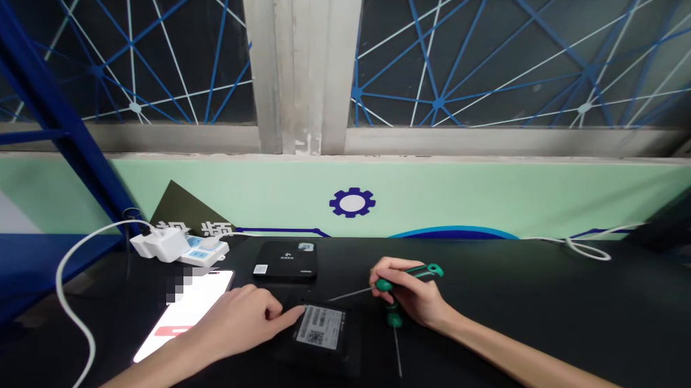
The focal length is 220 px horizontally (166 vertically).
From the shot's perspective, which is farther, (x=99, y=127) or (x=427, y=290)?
(x=99, y=127)

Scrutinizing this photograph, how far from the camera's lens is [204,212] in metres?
0.43

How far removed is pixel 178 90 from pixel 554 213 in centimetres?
88.4

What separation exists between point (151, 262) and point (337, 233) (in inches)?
15.13

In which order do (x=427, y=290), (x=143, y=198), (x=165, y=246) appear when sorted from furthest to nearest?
1. (x=143, y=198)
2. (x=165, y=246)
3. (x=427, y=290)

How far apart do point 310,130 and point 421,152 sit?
0.909 ft

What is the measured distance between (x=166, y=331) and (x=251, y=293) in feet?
0.46

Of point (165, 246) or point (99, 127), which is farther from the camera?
point (99, 127)

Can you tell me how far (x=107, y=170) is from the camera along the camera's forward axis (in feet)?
1.07

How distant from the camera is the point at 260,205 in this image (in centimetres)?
43.7

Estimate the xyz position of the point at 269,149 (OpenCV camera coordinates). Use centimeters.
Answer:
(-17.7, -13.5, 49.2)

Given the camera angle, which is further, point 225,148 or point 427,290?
point 225,148

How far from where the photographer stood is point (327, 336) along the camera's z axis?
0.806 ft

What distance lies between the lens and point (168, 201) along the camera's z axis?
404 millimetres

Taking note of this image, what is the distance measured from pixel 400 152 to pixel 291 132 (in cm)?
25.8

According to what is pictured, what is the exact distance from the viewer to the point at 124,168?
0.35 meters

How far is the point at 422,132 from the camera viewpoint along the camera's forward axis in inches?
20.71

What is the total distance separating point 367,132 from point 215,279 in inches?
18.87

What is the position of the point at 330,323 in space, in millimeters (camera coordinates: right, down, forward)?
(-20, 219, 264)

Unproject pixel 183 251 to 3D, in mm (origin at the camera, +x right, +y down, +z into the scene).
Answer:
(-300, 139, 351)

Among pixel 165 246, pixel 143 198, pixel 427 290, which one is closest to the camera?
pixel 427 290

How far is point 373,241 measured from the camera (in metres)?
0.53

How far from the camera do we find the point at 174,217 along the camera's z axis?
428 mm
